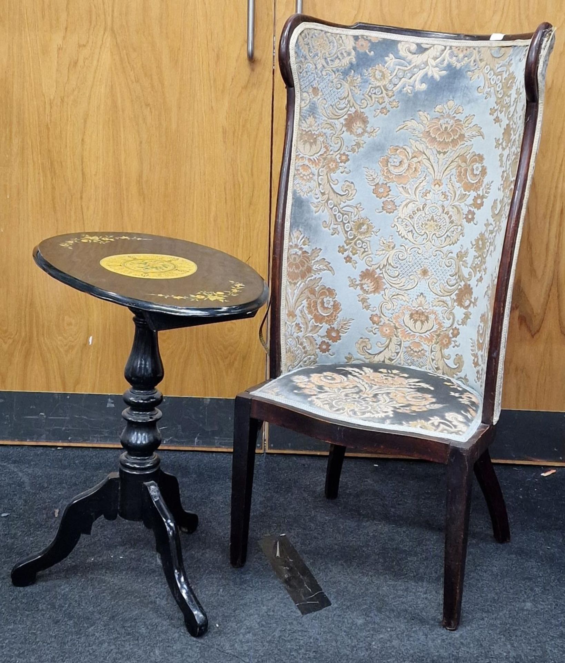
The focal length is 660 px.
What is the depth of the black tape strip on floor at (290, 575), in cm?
134.5
